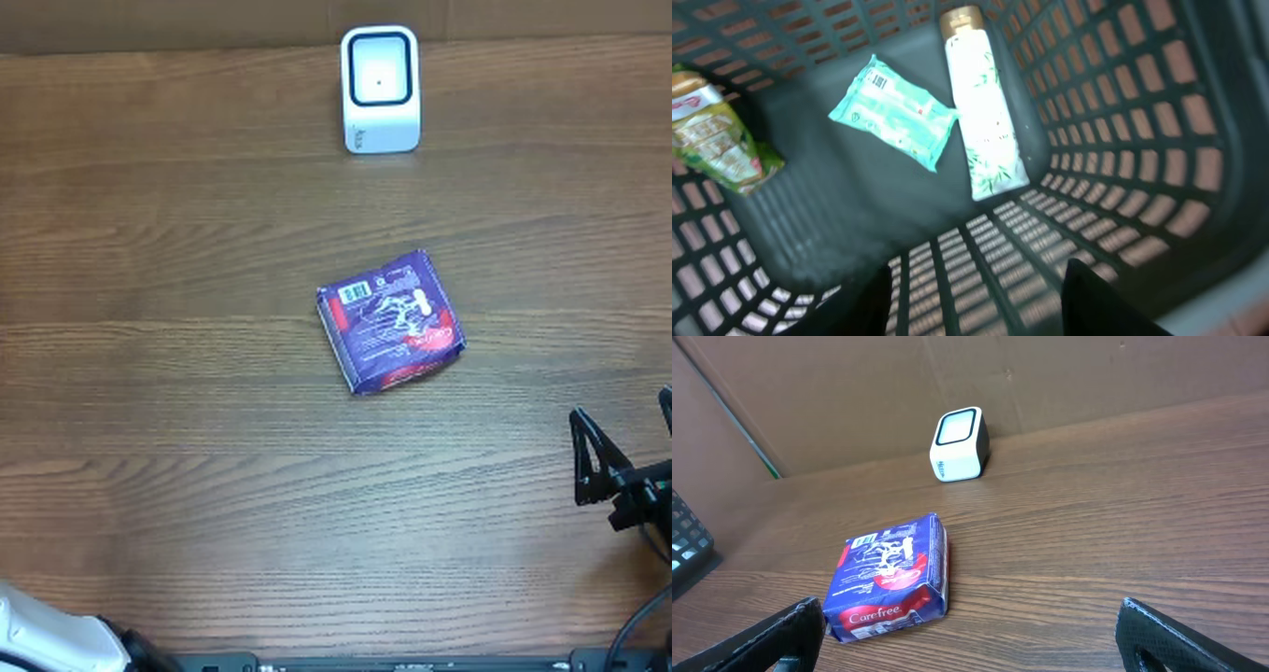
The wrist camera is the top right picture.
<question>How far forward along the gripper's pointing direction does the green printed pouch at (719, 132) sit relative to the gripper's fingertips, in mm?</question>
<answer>170 millimeters</answer>
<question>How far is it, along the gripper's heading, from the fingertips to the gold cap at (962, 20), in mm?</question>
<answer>292 millimeters</answer>
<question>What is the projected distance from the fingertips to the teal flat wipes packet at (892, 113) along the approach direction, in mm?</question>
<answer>258 millimeters</answer>
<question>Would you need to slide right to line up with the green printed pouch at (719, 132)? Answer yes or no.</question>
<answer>no</answer>
